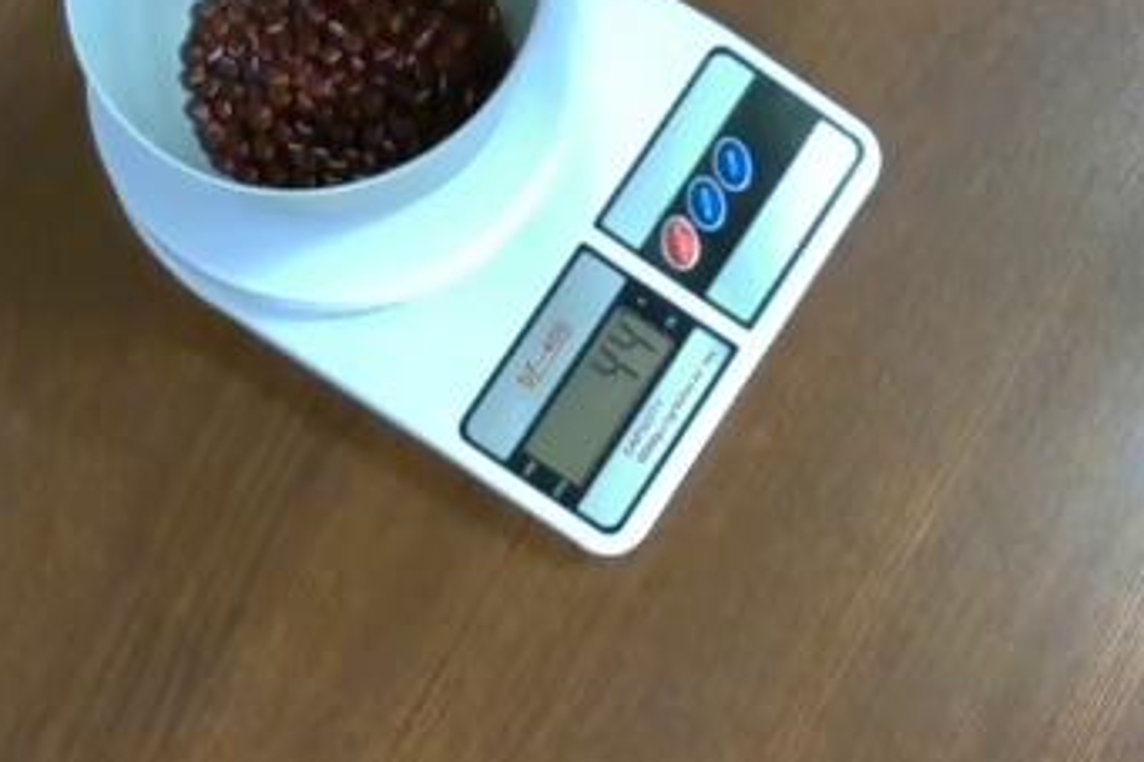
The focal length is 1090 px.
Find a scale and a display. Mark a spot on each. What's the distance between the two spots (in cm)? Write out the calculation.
Scale: pixel (545, 313), depth ≈ 31.9 cm
Display: pixel (568, 444), depth ≈ 31.8 cm
Difference in the image plane ≈ 3.9 cm
Depth difference = 31.9 - 31.8 = 0.1 cm
Distance = sqrt(difference in the image plane^2 + depth difference^2) = sqrt(3.9^2 + 0.1^2) = 3.9 cm
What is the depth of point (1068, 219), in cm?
33.9
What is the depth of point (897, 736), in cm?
32.3
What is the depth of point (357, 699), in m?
0.33
